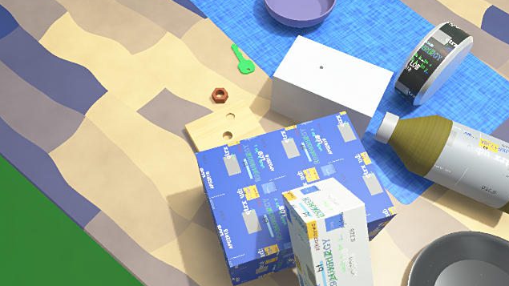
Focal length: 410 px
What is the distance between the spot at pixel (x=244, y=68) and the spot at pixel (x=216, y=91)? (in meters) About 0.048 m
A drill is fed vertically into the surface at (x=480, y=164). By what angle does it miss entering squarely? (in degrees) About 33 deg
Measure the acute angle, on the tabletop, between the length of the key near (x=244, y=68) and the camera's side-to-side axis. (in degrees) About 65 deg
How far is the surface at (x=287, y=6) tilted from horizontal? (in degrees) About 0 deg
